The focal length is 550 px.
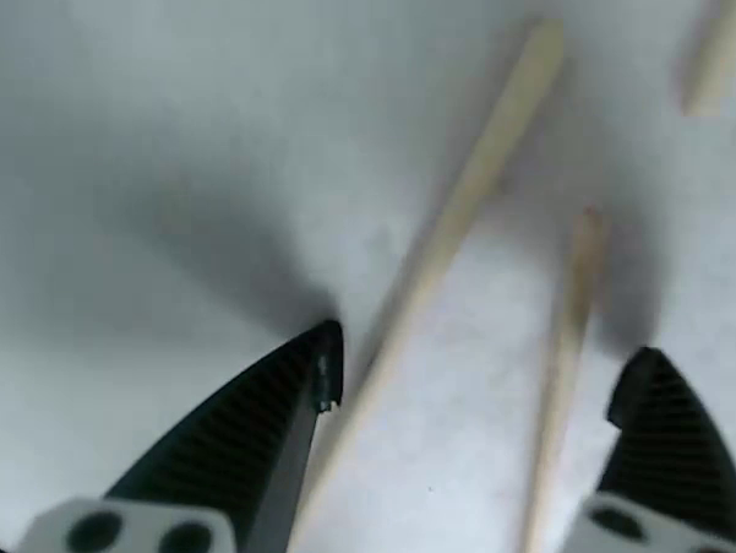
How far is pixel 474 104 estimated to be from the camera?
0.083 metres

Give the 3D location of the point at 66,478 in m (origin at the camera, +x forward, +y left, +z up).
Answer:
(0.144, 0.077, -0.052)

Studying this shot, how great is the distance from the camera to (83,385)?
124 millimetres

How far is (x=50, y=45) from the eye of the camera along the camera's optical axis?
0.271 ft

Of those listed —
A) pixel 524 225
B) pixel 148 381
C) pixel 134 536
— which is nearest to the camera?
pixel 134 536

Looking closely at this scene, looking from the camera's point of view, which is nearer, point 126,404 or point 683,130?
point 683,130

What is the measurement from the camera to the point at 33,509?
0.505ft

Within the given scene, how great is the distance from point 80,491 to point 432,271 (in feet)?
0.372

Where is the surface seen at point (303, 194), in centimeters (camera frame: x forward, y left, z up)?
(9.3, 1.1, 1.4)

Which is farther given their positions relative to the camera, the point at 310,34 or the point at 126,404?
the point at 126,404

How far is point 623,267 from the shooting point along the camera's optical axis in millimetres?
99

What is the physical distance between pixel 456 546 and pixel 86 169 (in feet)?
0.427

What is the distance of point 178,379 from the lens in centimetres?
12.2

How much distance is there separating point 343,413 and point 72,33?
88mm

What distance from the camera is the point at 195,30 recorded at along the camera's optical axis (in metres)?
0.080

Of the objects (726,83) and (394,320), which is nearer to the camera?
(726,83)

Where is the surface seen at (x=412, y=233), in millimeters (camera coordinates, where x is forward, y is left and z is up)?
(97, -8, 8)

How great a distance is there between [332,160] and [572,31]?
0.130ft

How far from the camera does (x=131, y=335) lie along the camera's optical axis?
0.116 m

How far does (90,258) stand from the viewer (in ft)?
0.345

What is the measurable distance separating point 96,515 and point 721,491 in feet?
0.285

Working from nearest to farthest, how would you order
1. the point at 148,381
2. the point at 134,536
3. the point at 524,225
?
the point at 134,536 < the point at 524,225 < the point at 148,381

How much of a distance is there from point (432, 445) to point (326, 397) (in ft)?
0.107
